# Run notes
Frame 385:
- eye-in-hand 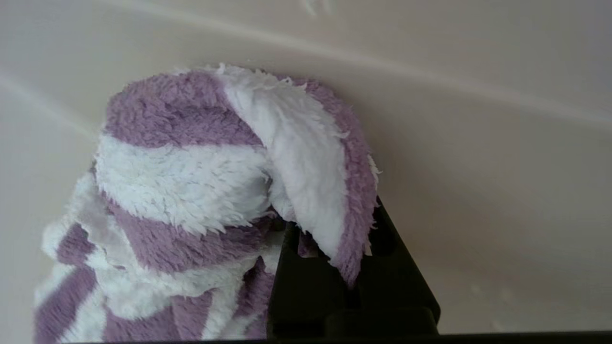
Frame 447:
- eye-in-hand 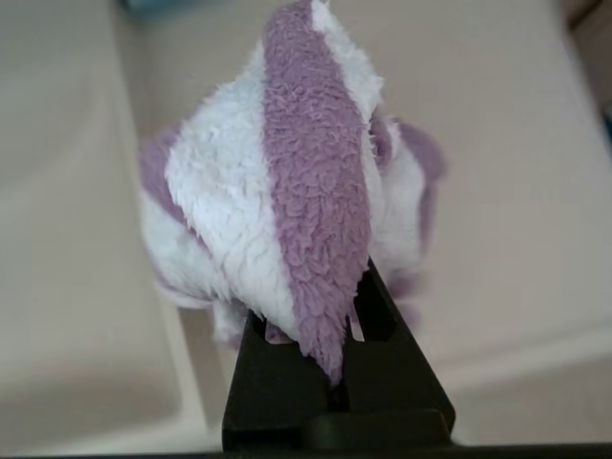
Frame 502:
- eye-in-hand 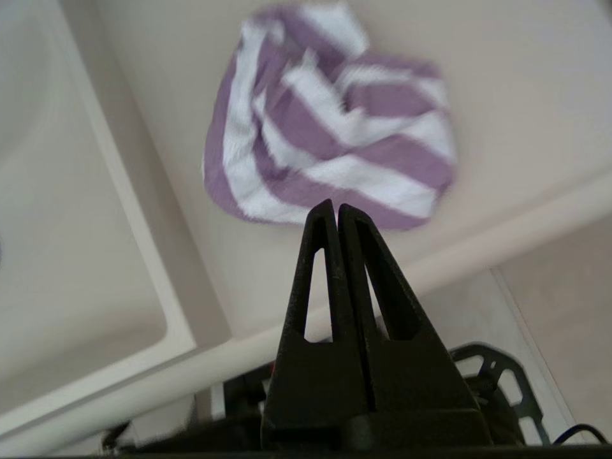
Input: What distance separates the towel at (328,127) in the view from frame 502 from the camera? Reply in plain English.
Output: I'd estimate 27cm.
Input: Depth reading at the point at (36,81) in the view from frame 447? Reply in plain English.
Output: Close to 35cm.
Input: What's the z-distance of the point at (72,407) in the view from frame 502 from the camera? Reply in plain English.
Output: Looks like 38cm.
